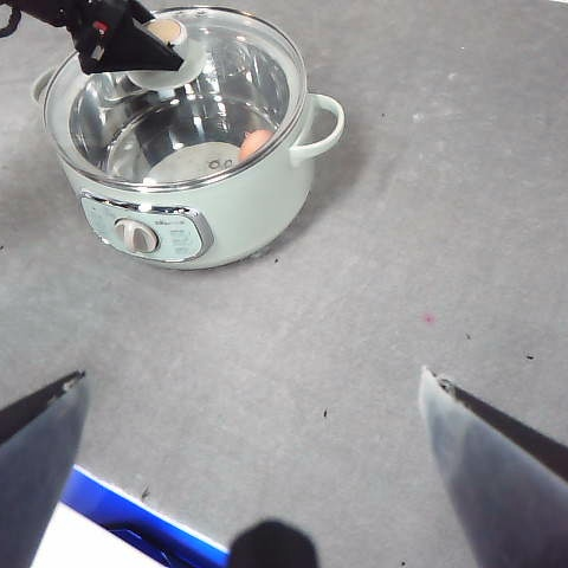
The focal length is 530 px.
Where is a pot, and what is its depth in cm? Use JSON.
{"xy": [233, 219], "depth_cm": 46.4}
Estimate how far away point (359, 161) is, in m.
0.59
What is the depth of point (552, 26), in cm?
67.9
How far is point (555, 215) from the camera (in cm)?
53.3
